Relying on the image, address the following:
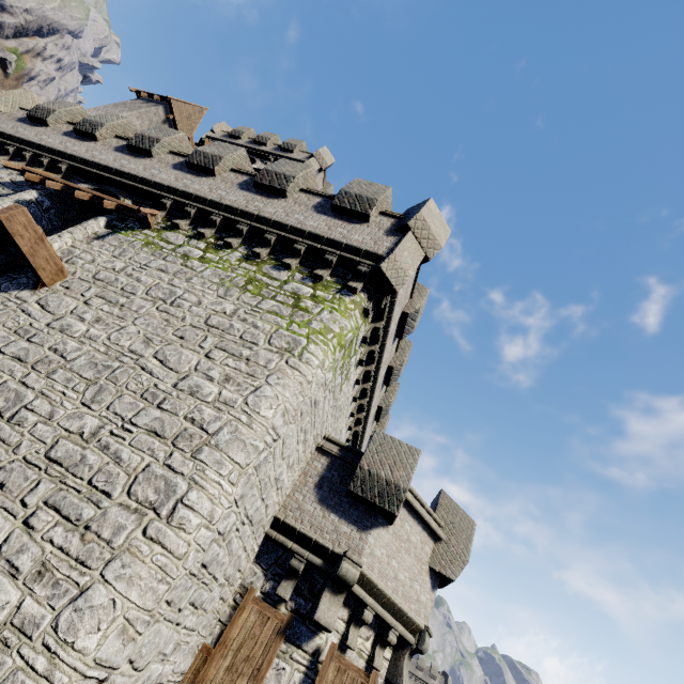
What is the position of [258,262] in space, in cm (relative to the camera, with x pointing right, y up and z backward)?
(-235, 223, -957)

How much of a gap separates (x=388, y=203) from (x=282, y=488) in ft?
30.8

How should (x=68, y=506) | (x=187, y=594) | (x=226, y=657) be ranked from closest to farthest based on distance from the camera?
(x=68, y=506)
(x=187, y=594)
(x=226, y=657)

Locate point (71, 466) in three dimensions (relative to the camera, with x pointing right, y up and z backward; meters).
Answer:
(-4.26, -1.96, -5.38)

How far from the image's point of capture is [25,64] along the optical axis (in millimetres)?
75812

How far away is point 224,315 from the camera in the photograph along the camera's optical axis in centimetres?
799

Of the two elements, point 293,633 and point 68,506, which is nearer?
point 68,506

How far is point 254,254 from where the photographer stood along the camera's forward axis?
968cm

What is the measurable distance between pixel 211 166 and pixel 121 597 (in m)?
12.4

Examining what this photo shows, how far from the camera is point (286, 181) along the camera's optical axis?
11383 mm

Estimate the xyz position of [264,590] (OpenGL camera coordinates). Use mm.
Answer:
(-1766, -5662, -7793)

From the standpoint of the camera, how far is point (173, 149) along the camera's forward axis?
13.6 metres

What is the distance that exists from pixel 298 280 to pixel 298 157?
21609 millimetres

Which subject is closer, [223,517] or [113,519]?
[113,519]

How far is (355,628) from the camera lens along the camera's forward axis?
786cm

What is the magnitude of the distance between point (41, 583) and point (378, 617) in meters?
7.02

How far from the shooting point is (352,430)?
13492 millimetres

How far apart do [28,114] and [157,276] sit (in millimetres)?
13352

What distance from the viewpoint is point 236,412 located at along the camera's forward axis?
6250 mm

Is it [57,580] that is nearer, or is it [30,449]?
[57,580]

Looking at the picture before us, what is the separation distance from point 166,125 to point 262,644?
34.9 meters

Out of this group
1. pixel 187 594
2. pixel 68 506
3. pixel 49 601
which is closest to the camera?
pixel 49 601

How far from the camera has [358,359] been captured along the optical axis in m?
10.4
